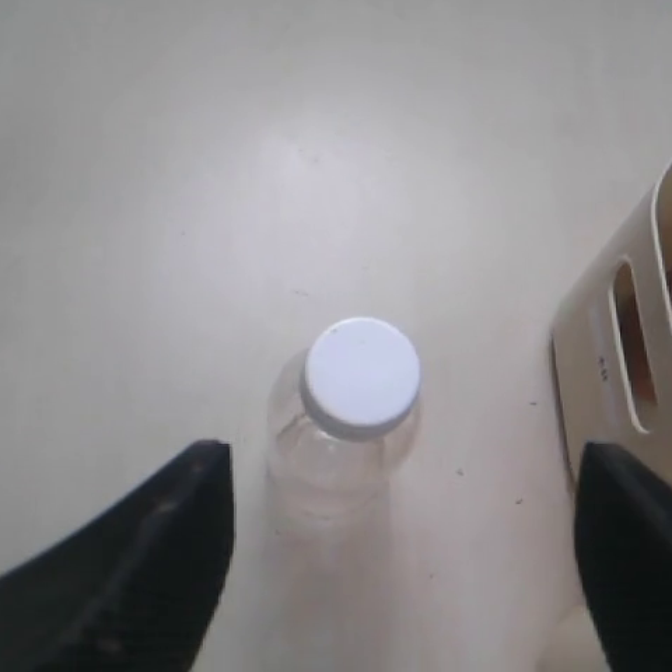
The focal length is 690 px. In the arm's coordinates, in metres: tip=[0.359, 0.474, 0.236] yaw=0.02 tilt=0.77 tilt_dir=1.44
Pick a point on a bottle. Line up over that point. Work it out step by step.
Bottle: pixel (342, 419)
Spot straight below the gripper: (332, 564)
Offset right in the picture ~ -0.007 m
Offset up in the picture ~ 0.035 m
Picture right, in the arm's axes = (cos(yaw), sin(yaw)) = (cos(0.02), sin(0.02)) = (1.000, 0.020)
Picture up, in the arm's axes = (-sin(yaw), cos(yaw)) = (-0.020, 1.000)
Move = offset right * picture right + offset up * picture up = -0.007 * (1.000, 0.020) + 0.035 * (-0.020, 1.000) = (-0.008, 0.035) m
New position = tip + move = (0.359, 0.474) + (-0.008, 0.035) = (0.351, 0.509) m
Length of the move = sqrt((-0.008)**2 + 0.035**2) = 0.036 m
Lined up before the move (within 0.02 m)? 0.036 >= 0.02, so no
